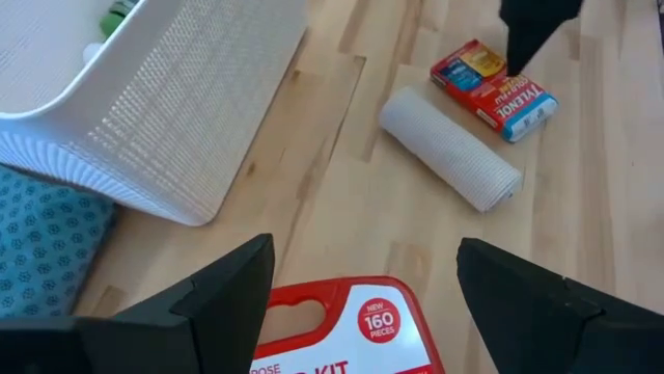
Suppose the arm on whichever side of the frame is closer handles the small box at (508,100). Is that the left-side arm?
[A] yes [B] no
[B]
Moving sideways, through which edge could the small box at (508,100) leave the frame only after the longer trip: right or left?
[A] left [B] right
[A]
